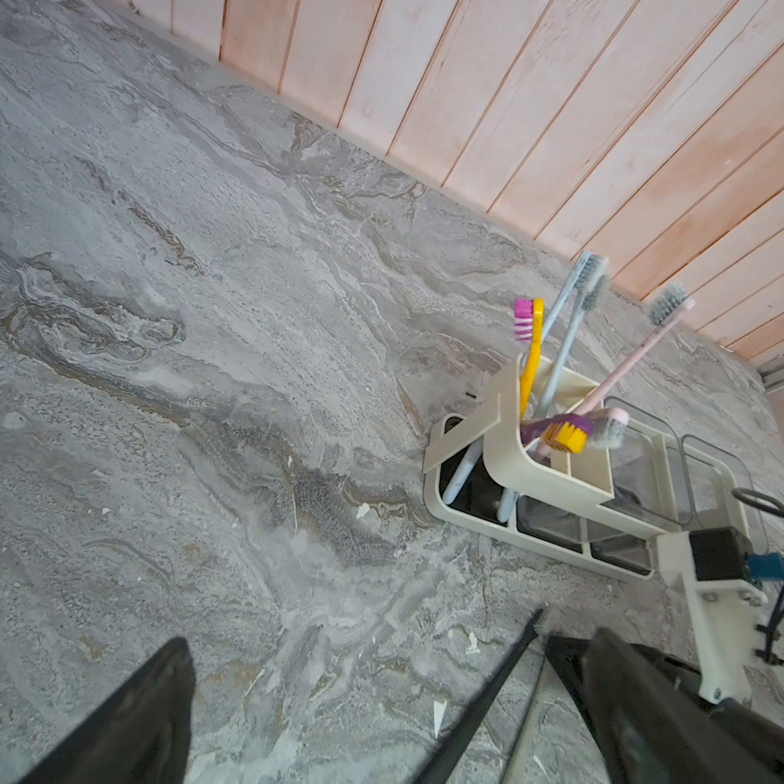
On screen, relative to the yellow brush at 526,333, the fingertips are lower.
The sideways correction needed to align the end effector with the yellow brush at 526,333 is 7 centimeters right.
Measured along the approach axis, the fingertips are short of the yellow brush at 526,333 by 16 centimeters.
